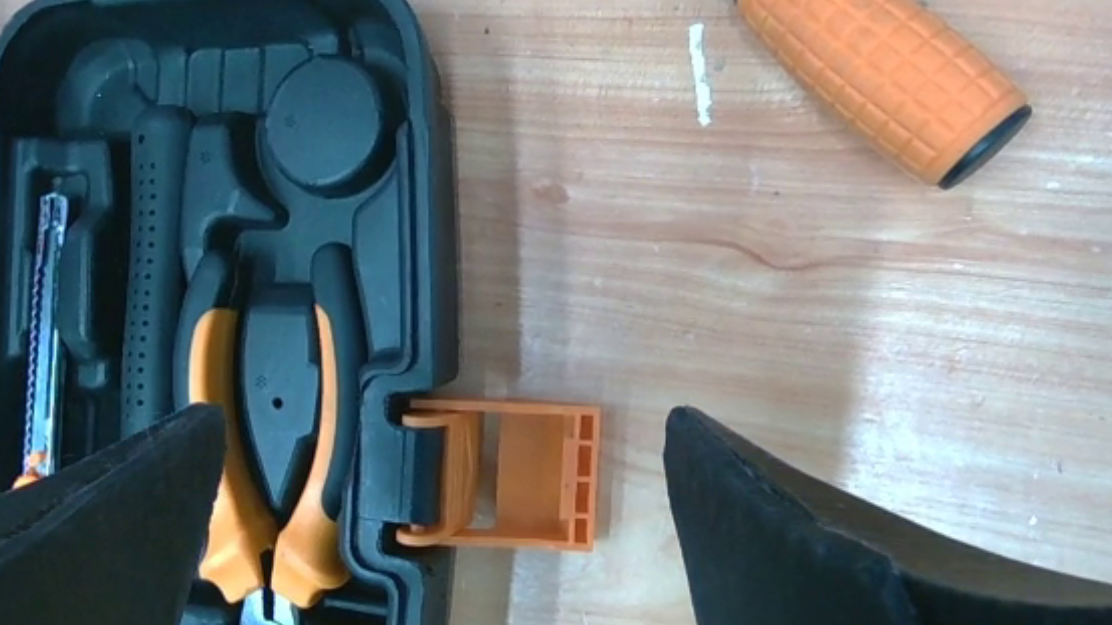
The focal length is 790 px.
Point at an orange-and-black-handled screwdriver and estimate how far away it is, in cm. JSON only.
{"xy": [889, 67], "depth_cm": 15.8}
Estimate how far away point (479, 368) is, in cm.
21.1
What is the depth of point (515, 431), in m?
0.198
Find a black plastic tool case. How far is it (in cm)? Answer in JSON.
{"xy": [282, 87], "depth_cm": 21.2}
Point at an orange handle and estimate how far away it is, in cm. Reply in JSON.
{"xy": [242, 529], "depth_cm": 20.2}
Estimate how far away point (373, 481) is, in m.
0.182
